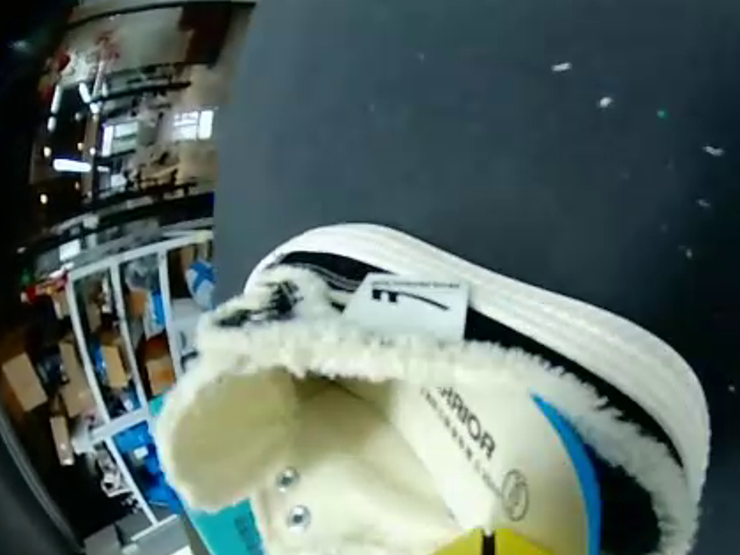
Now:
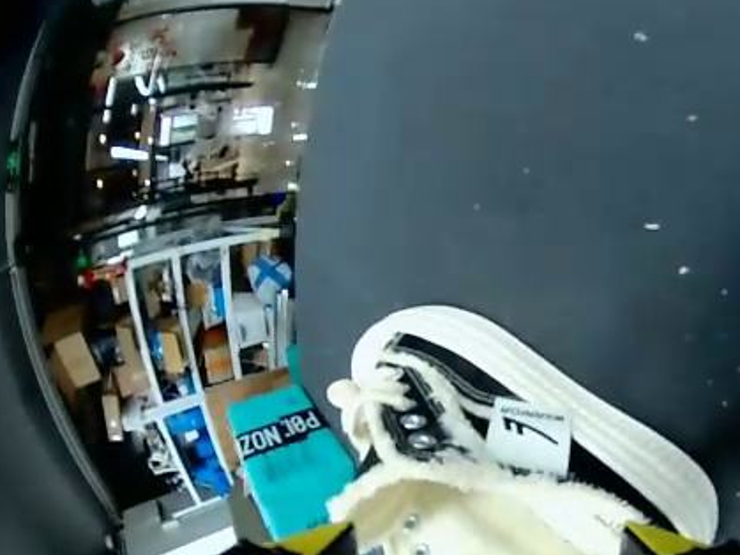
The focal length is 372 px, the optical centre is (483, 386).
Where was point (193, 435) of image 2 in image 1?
[142, 452]
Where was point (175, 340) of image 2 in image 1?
[117, 353]
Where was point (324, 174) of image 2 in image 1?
[238, 135]
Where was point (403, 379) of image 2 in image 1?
[275, 292]
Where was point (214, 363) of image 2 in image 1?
[157, 374]
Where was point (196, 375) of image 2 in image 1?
[140, 388]
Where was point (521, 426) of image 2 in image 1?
[396, 295]
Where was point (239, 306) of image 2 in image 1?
[178, 313]
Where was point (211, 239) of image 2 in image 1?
[148, 245]
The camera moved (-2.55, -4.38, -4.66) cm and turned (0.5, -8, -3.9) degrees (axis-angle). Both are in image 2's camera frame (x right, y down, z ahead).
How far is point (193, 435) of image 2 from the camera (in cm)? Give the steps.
Match in image 1: (142, 452)
Lens distortion: too large to triangulate
Depth ≈ 238.7 cm
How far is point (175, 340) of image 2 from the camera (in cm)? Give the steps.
Match in image 1: (117, 353)
Lens distortion: too large to triangulate
Depth ≈ 182.2 cm
